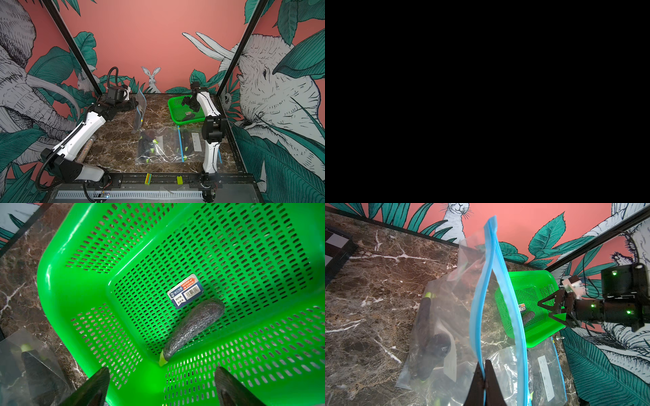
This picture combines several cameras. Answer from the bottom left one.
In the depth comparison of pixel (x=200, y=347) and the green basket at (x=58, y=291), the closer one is the green basket at (x=58, y=291).
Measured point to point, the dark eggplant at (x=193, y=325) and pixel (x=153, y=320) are 0.082m apart.
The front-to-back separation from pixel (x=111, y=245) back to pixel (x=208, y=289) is 0.030m.
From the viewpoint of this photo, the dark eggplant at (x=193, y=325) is 0.175m away.
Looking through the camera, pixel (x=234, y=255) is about 0.168m away.
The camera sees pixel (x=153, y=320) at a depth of 0.225m.
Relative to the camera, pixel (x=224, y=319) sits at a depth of 0.194m.
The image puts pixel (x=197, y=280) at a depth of 0.187m.
